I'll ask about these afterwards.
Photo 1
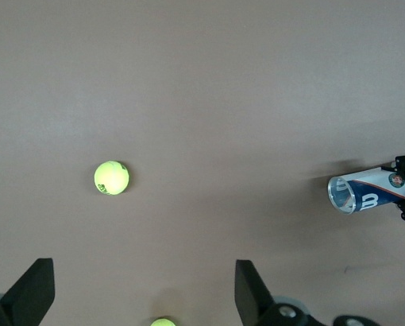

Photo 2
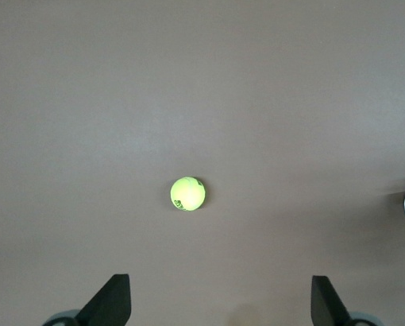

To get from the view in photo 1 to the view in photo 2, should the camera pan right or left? left
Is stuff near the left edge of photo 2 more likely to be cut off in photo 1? yes
